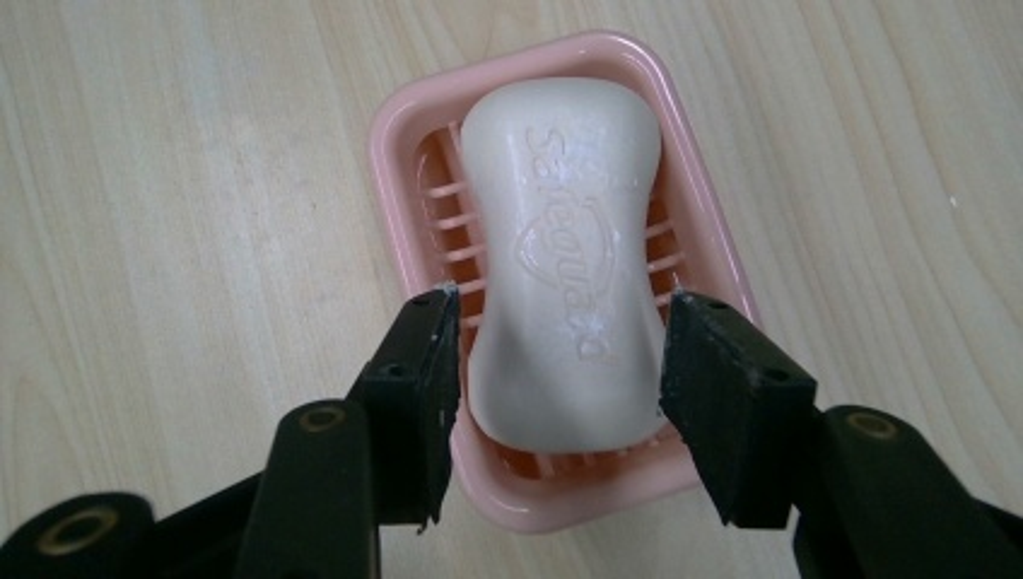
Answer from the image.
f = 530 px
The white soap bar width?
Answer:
0.036 meters
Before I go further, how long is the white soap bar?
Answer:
0.089 meters
